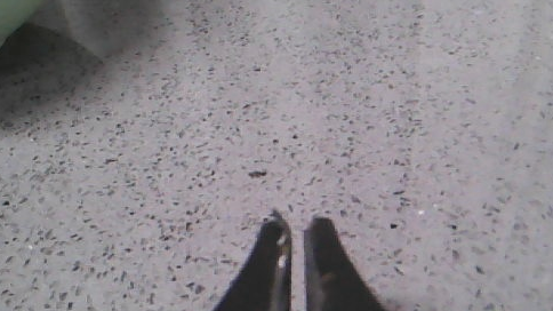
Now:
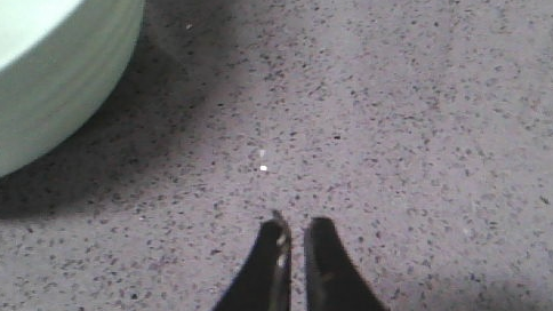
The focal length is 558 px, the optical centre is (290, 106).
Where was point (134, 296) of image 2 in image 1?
[6, 203]
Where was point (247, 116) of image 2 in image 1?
[165, 60]
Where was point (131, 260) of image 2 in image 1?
[11, 173]
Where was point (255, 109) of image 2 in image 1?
[174, 54]
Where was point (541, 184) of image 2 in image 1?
[468, 91]
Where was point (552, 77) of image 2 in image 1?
[475, 18]
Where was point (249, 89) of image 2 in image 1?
[170, 42]
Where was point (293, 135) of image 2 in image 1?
[211, 71]
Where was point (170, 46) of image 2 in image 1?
[95, 17]
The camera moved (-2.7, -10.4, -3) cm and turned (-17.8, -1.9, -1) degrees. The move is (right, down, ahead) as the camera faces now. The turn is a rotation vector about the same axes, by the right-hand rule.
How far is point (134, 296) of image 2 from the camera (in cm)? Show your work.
Same point in image 1: (6, 203)
Lens distortion: small
Corrected for the turn = (6, 203) rotated by (17.8, 1.9, 1) degrees = (30, 23)
Parallax in y = 23 − 296 = -273 px
Pixels from centre = 23 − 106 = -83 px
Depth = (focal length × move down − pixels from centre × move ahead) ÷ parallax = (558 × (-10.4) − (-83) × (-3)) ÷ (-273) = (-5803.2 − 249) ÷ (-273) = -6052.2 ÷ (-273) = 22.2 cm
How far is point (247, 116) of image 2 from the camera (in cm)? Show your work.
Same point in image 1: (165, 60)
Lens distortion: small
Corrected for the turn = (165, 60) rotated by (17.8, 1.9, 1) degrees = (178, -127)
Parallax in y = -127 − 116 = -243 px
Pixels from centre = -127 − 106 = -233 px
Depth = (focal length × move down − pixels from centre × move ahead) ÷ parallax = (558 × (-10.4) − (-233) × (-3)) ÷ (-243) = (-5803.2 − 699) ÷ (-243) = -6502.2 ÷ (-243) = 26.8 cm
